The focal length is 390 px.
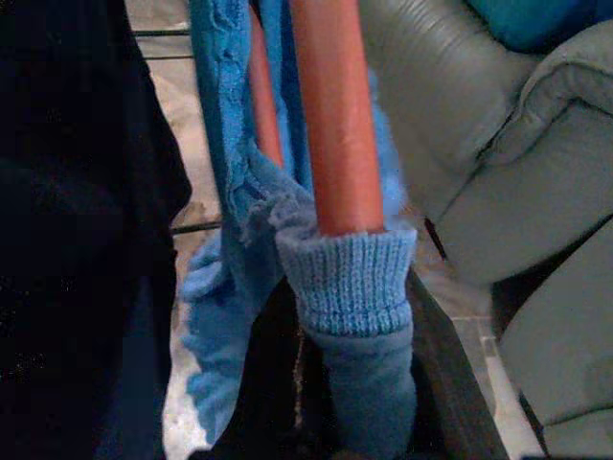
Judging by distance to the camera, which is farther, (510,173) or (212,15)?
(510,173)

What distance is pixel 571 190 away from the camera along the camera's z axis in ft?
1.71

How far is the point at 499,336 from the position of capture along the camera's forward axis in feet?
2.48

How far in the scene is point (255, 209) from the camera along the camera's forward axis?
10.3 centimetres

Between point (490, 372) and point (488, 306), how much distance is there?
0.13 m

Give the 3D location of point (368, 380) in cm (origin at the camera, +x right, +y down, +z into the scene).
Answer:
(0.9, 2.3, 5.8)

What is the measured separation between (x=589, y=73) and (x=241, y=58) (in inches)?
20.04

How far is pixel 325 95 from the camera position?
0.191 feet

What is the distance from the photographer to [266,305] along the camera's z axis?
76mm

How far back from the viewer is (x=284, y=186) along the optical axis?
99 mm

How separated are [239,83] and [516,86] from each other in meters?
0.55

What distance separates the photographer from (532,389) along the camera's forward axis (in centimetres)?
67.6

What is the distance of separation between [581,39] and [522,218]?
0.26 meters

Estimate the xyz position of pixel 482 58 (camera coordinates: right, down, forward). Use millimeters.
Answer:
(266, -254, 576)

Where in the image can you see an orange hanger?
[330, 115]

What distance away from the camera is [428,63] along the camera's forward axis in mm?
677

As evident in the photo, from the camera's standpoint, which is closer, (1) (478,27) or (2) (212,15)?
(2) (212,15)

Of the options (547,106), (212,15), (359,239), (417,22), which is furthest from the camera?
(417,22)
